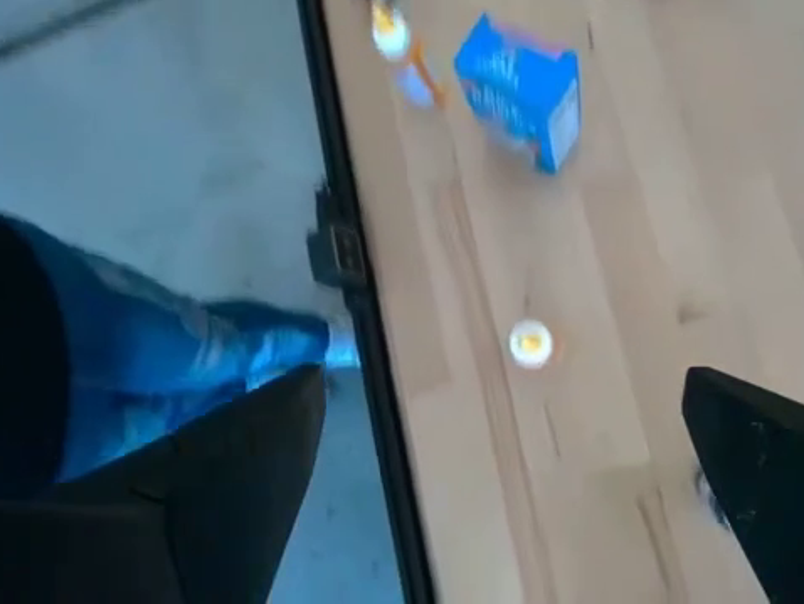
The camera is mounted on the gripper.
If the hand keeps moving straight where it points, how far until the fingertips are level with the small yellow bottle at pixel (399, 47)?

Approx. 0.360 m

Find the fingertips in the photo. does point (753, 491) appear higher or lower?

Lower

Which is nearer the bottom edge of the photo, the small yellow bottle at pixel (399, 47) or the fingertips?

The fingertips

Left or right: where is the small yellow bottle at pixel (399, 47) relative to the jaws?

Left

